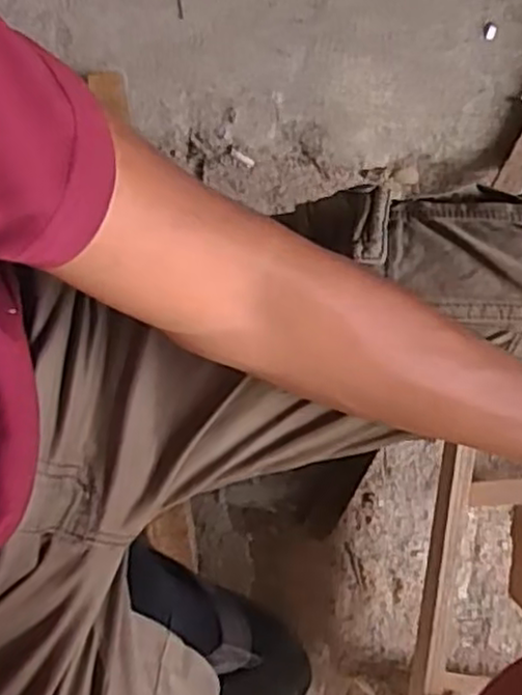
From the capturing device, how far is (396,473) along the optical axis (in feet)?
2.673

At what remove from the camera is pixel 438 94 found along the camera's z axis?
792 mm

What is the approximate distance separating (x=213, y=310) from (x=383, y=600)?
586 mm

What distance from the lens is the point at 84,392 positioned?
45.7 cm

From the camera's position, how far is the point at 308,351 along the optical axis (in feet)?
1.155

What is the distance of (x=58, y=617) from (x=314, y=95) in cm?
58.4

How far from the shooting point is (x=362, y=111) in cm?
79.2

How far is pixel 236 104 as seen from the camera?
2.615 feet

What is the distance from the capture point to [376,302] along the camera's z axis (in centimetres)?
35.3

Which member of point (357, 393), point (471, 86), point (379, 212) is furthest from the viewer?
point (471, 86)

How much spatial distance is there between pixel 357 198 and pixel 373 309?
13.8cm

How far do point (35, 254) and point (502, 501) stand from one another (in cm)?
63.9

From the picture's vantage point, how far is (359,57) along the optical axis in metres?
0.799

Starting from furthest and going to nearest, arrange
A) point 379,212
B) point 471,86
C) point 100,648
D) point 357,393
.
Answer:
point 471,86 > point 100,648 > point 379,212 > point 357,393

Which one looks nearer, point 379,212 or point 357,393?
point 357,393

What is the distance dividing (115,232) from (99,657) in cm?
31.1

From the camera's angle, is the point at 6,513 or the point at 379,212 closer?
the point at 6,513

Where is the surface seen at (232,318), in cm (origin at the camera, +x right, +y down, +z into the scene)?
(-1.2, -1.4, 33.2)

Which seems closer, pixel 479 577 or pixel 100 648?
pixel 100 648

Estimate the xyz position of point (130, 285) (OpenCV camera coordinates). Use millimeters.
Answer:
(-54, -26, 303)

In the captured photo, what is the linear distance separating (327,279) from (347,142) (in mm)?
504

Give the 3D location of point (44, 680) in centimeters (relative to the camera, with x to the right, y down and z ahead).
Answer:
(-12.3, 18.6, 45.2)

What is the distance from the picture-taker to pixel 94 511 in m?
0.467
